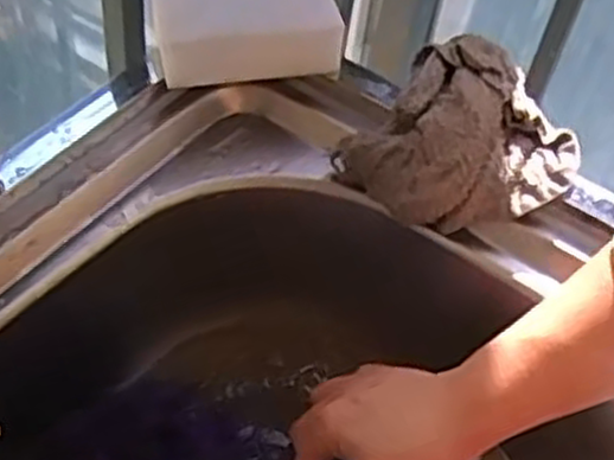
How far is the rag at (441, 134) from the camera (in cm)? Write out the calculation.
Edge pixels: (521, 70), (392, 216)
Physical span ~ 10.6 cm
Apparent span = sqrt((521 - 392)**2 + (216 - 70)**2) = 195 px
Focal length ~ 880 px
Distance = focal length * physical span / apparent span = 880 * 10.6 / 195 = 47.8 cm
